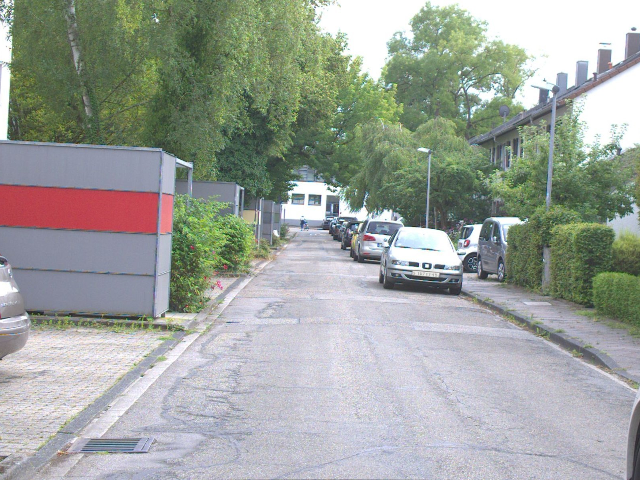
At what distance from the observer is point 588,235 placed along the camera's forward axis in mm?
25279

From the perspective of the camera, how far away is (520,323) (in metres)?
22.0

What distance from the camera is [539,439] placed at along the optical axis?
32.3 feet

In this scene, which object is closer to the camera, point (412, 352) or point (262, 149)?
point (412, 352)

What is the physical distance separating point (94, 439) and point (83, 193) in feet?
30.0

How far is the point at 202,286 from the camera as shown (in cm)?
2133

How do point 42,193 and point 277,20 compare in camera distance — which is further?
point 277,20

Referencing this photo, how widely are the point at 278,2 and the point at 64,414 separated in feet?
78.0

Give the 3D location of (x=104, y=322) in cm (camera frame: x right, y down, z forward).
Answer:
(-278, 106, 1773)

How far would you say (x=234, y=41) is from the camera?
3179cm

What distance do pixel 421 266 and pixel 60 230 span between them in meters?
13.2

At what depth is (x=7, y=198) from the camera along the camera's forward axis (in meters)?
18.1

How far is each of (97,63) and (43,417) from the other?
2452 centimetres

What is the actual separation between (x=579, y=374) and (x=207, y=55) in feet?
68.7

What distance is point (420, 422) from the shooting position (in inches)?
401

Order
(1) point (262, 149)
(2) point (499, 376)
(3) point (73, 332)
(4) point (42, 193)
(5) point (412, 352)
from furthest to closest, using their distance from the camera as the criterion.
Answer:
(1) point (262, 149)
(4) point (42, 193)
(3) point (73, 332)
(5) point (412, 352)
(2) point (499, 376)

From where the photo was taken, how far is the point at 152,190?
18.1 metres

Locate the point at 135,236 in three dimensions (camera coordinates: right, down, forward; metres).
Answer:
(-2.44, -0.05, 18.09)

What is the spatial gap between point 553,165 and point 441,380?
1937 cm

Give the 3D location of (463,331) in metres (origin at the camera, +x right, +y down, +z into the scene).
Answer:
(2.01, 1.27, 19.19)

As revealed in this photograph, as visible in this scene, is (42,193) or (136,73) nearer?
(42,193)

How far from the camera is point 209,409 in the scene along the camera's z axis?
10864 millimetres

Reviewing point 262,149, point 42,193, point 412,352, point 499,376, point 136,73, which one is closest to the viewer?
point 499,376
